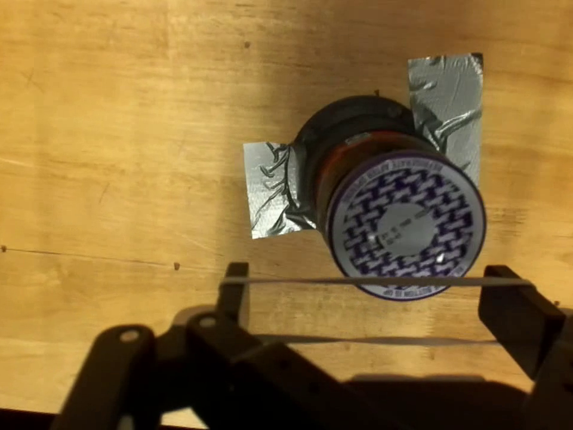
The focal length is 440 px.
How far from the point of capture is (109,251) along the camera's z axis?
1.096ft

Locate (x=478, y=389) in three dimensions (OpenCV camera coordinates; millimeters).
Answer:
(41, 37, 94)

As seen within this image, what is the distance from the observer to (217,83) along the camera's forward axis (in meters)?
0.30

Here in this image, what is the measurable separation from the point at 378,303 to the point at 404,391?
0.842 ft

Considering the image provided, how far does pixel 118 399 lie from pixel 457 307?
30.8 centimetres

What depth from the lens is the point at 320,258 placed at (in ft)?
1.09

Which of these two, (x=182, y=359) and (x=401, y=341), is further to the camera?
(x=401, y=341)

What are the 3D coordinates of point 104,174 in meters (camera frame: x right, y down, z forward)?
(-0.133, -0.029, 0.318)

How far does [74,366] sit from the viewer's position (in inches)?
14.24

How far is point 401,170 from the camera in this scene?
0.18m

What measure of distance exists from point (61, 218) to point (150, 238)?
0.222 ft

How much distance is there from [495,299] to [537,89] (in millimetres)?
208

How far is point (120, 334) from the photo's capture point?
10.6 cm

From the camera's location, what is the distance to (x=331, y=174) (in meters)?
0.21

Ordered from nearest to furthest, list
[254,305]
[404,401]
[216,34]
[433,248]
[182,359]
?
1. [404,401]
2. [182,359]
3. [433,248]
4. [216,34]
5. [254,305]

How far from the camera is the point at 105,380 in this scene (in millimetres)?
92

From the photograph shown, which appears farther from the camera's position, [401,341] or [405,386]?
[401,341]

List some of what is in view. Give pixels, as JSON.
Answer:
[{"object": "thin elastic band", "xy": [413, 281]}]
